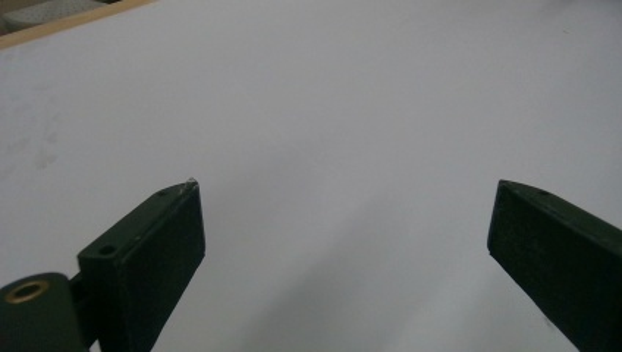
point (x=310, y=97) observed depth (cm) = 24
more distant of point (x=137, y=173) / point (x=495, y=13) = point (x=495, y=13)
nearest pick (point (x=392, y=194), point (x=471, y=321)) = point (x=471, y=321)
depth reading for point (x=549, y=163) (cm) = 19
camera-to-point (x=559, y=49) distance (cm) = 27
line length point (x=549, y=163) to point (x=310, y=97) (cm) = 16
